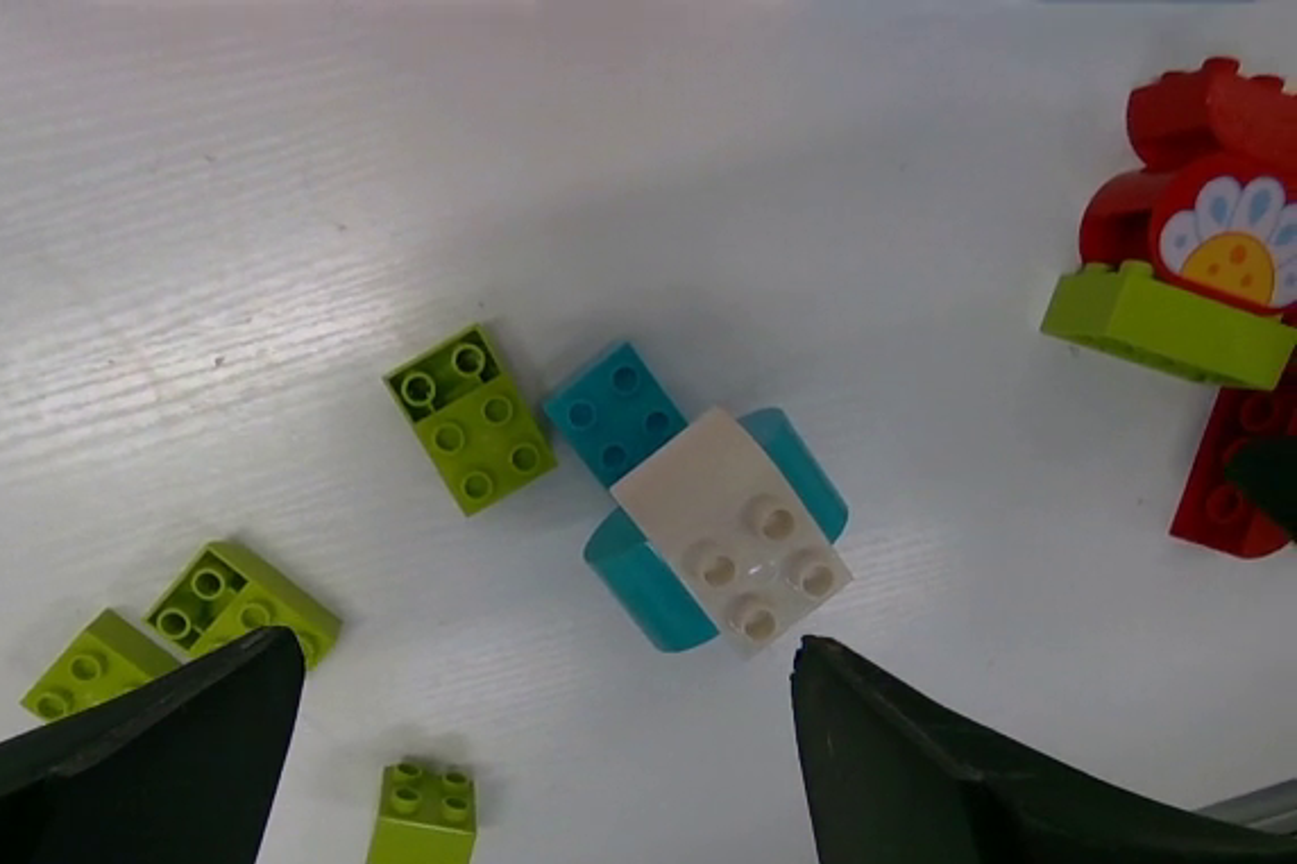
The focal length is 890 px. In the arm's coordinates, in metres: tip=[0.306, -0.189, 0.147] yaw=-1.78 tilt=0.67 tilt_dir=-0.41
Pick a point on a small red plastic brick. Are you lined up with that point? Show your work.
Small red plastic brick: at (1189, 114)
Spot straight below the gripper: (487, 505)
Offset right in the picture ≈ 0.201 m
Offset up in the picture ≈ 0.117 m
Picture right, in the arm's axes = (cos(yaw), sin(yaw)) = (cos(-1.78), sin(-1.78)) = (-0.208, -0.978)
Picture up, in the arm's axes = (-sin(yaw), cos(yaw)) = (0.978, -0.208)
Move = offset right · picture right + offset up · picture up = 0.201 · (-0.208, -0.978) + 0.117 · (0.978, -0.208) = (0.073, -0.221) m
New position = tip + move = (0.306, -0.189) + (0.073, -0.221) = (0.379, -0.410) m
Distance to move = √(0.073² + (-0.221)²) = 0.233 m
Lined up (within 0.02 m)? 0.233 ≥ 0.02, so no
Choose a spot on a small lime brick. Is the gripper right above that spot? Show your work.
Small lime brick: at (109, 658)
Spot straight below the gripper: (487, 505)
Offset right in the picture ≈ -0.112 m
Offset up in the picture ≈ -0.040 m
Picture right, in the arm's axes = (cos(yaw), sin(yaw)) = (cos(-1.78), sin(-1.78)) = (-0.208, -0.978)
Picture up, in the arm's axes = (-sin(yaw), cos(yaw)) = (0.978, -0.208)
Move = offset right · picture right + offset up · picture up = -0.112 · (-0.208, -0.978) + (-0.040) · (0.978, -0.208) = (-0.016, 0.118) m
New position = tip + move = (0.306, -0.189) + (-0.016, 0.118) = (0.290, -0.071) m
Distance to move = √((-0.016)² + 0.118²) = 0.119 m
Lined up (within 0.02 m)? 0.119 ≥ 0.02, so no
